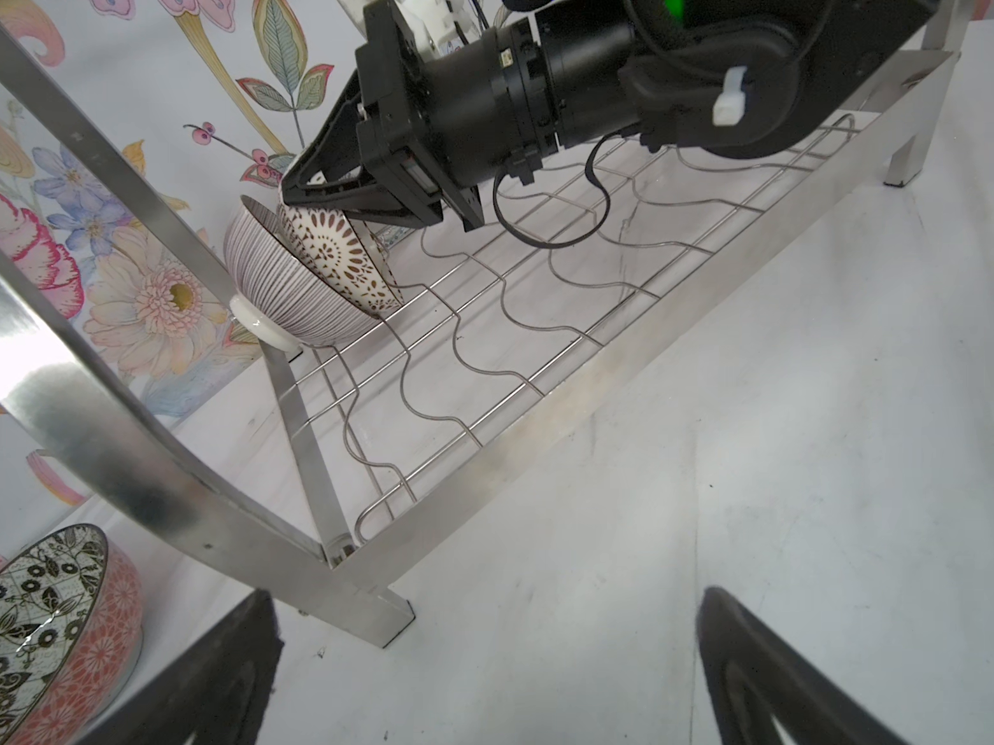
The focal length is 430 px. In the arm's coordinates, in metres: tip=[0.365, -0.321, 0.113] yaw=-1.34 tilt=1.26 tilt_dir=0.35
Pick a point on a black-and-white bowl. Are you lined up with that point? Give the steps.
Black-and-white bowl: pixel (3, 654)
Spot straight below the gripper: (579, 703)
Error right in the picture ≈ -0.324 m
Error up in the picture ≈ 0.037 m
Picture right, in the arm's axes = (cos(yaw), sin(yaw)) = (cos(-1.34), sin(-1.34)) = (0.229, -0.973)
Picture up, in the arm's axes = (-sin(yaw), cos(yaw)) = (0.973, 0.229)
Move = error right × picture right + error up × picture up = -0.324 × (0.229, -0.973) + 0.037 × (0.973, 0.229) = (-0.038, 0.324) m
Target = tip + move = (0.365, -0.321) + (-0.038, 0.324) = (0.327, 0.003) m
Length of the move = √((-0.038)² + 0.324²) = 0.326 m
Lined up (within 0.02 m)? 0.326 ≥ 0.02, so no
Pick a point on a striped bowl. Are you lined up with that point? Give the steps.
Striped bowl: pixel (274, 277)
Spot straight below the gripper: (579, 703)
Error right in the picture ≈ -0.125 m
Error up in the picture ≈ 0.179 m
Picture right, in the arm's axes = (cos(yaw), sin(yaw)) = (cos(-1.34), sin(-1.34)) = (0.229, -0.973)
Picture up, in the arm's axes = (-sin(yaw), cos(yaw)) = (0.973, 0.229)
Move = error right × picture right + error up × picture up = -0.125 × (0.229, -0.973) + 0.179 × (0.973, 0.229) = (0.146, 0.163) m
Target = tip + move = (0.365, -0.321) + (0.146, 0.163) = (0.511, -0.158) m
Length of the move = √(0.146² + 0.163²) = 0.219 m
Lined up (within 0.02 m)? 0.219 ≥ 0.02, so no
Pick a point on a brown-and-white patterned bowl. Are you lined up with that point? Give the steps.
Brown-and-white patterned bowl: pixel (339, 255)
Spot straight below the gripper: (579, 703)
Error right in the picture ≈ -0.091 m
Error up in the picture ≈ 0.195 m
Picture right, in the arm's axes = (cos(yaw), sin(yaw)) = (cos(-1.34), sin(-1.34)) = (0.229, -0.973)
Picture up, in the arm's axes = (-sin(yaw), cos(yaw)) = (0.973, 0.229)
Move = error right × picture right + error up × picture up = -0.091 × (0.229, -0.973) + 0.195 × (0.973, 0.229) = (0.169, 0.133) m
Target = tip + move = (0.365, -0.321) + (0.169, 0.133) = (0.534, -0.188) m
Length of the move = √(0.169² + 0.133²) = 0.215 m
Lined up (within 0.02 m)? 0.215 ≥ 0.02, so no
